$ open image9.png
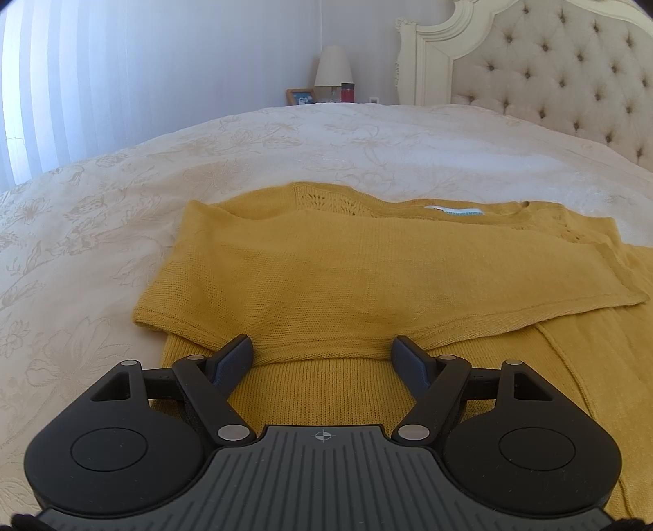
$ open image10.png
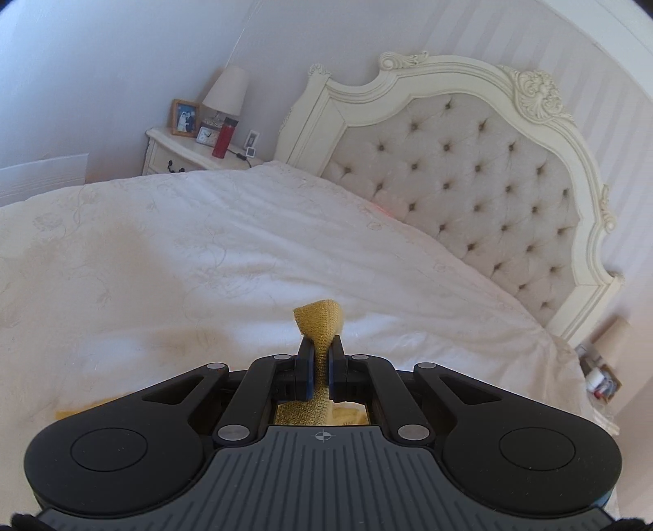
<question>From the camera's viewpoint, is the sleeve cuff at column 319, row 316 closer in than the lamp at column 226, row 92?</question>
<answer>yes</answer>
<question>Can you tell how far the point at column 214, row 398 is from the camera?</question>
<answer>About 3.1 inches.</answer>
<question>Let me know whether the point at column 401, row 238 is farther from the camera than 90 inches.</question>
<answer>no</answer>
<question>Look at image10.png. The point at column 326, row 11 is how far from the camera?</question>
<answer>Somewhere near 44.0 inches.</answer>
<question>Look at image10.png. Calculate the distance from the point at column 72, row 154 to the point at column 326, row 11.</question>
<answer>roughly 52.8 inches</answer>
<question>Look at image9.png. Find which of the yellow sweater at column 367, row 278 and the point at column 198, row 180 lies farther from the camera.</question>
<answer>Probably the point at column 198, row 180.</answer>
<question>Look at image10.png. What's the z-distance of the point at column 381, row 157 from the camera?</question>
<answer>Its depth is about 48.3 inches.</answer>
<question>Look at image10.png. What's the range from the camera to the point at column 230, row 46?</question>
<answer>It's roughly 51.2 inches from the lens.</answer>
